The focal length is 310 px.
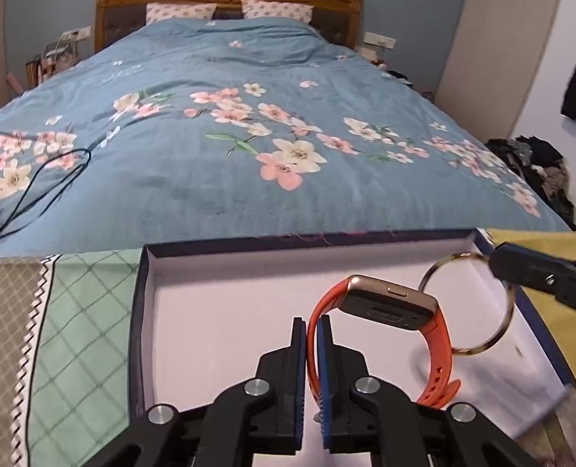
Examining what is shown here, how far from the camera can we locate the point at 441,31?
1.888 meters

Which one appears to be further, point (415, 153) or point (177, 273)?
point (415, 153)

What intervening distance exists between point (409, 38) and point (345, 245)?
2454mm

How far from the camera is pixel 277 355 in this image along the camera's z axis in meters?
0.098

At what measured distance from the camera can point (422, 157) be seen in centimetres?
66.8

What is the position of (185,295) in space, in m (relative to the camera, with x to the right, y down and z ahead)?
(-0.073, 0.043, 0.210)

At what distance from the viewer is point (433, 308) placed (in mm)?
122

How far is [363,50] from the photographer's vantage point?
1967 millimetres

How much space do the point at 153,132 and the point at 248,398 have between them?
500mm

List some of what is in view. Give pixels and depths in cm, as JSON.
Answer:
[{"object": "dark blue tray", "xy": [139, 325], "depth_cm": 16.4}, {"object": "blue flowered quilt", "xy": [230, 134], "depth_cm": 49.1}, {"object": "watch", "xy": [432, 345], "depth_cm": 12.3}]

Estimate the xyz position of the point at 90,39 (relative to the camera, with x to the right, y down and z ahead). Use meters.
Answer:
(-1.412, -1.371, 1.527)

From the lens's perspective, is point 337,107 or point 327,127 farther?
point 337,107

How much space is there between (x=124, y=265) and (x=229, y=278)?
8.5cm

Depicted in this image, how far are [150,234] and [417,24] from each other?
8.161 ft

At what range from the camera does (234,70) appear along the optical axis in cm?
86.1

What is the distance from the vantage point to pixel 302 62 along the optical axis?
1.362 metres

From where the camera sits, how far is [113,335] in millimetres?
176

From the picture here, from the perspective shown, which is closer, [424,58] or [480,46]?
[480,46]
